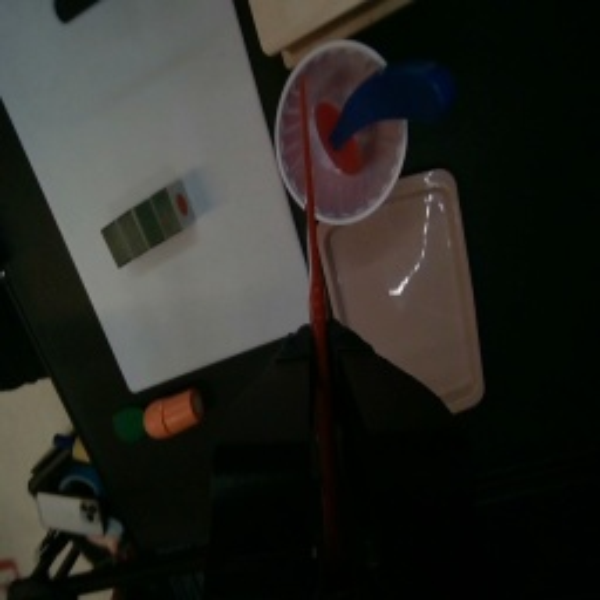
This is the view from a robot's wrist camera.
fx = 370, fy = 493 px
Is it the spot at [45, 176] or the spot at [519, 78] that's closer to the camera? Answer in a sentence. Between the spot at [45, 176] and the spot at [519, 78], the one closer to the camera is the spot at [519, 78].
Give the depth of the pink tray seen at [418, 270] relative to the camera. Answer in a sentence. The range from the camera to the pink tray seen at [418, 270] is 16.6 inches.
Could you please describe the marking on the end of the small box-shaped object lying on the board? There is a small red spot on its end.
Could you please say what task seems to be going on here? The gripper seems to be holding a long, thin object and moving it into or out of a round container.
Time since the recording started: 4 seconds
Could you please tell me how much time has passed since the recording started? 4 seconds have passed since the recording started.
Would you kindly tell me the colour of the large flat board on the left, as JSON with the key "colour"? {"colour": "white"}
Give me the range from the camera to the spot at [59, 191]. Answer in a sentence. The spot at [59, 191] appears at a camera distance of 17.6 inches.
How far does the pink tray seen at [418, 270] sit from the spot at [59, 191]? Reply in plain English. Straight-line distance, the spot at [59, 191] to the pink tray seen at [418, 270]: 17.3 inches.
